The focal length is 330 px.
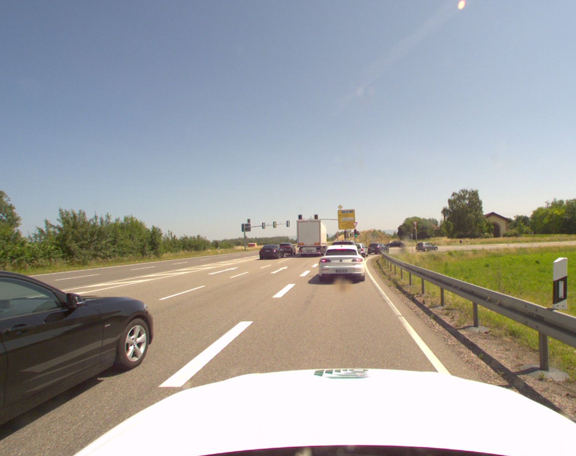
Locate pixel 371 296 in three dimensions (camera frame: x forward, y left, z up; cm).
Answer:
(912, -238, -189)

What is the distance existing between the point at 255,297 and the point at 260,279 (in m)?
4.72

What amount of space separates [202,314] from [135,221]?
35740 millimetres

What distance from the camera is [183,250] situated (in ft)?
173

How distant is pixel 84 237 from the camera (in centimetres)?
3081

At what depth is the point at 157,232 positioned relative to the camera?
41602mm

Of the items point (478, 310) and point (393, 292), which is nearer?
point (478, 310)

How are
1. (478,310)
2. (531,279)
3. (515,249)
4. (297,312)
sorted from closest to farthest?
(478,310) < (297,312) < (531,279) < (515,249)

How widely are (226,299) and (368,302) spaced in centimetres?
403

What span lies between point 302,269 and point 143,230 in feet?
85.6

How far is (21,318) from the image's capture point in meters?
2.98

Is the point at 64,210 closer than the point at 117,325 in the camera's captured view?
No

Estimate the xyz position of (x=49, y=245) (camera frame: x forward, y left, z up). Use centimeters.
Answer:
(2885, 1812, -140)

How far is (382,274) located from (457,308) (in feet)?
27.0

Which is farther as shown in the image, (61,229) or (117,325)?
(61,229)

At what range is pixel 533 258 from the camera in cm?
3777

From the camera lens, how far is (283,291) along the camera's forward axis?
34.6 feet

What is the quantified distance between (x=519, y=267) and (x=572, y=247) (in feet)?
87.3

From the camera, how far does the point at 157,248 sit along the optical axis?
41017 millimetres

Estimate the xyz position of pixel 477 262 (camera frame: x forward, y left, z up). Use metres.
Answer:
(38.07, -23.35, -4.13)

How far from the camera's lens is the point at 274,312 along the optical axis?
747 centimetres

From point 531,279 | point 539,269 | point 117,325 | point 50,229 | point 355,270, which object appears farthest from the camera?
point 50,229

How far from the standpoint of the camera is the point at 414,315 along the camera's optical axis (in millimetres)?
6487
